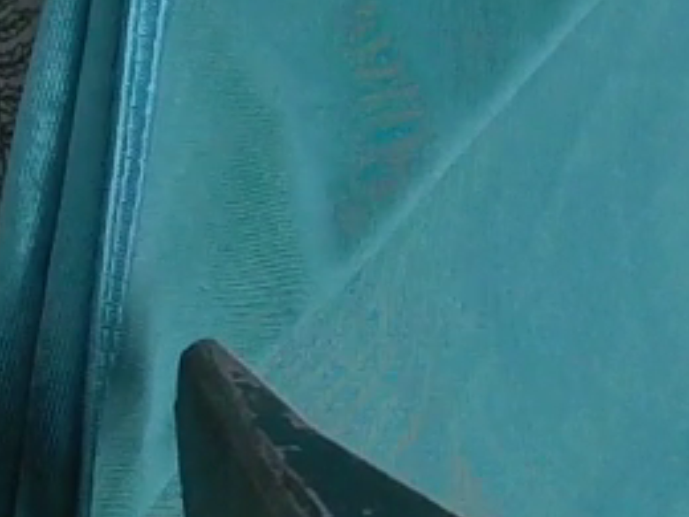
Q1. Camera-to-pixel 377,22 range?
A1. 208 millimetres

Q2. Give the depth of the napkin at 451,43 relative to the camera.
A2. 222 millimetres

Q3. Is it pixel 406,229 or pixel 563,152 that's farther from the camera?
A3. Pixel 563,152

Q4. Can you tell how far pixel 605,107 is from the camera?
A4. 269 millimetres

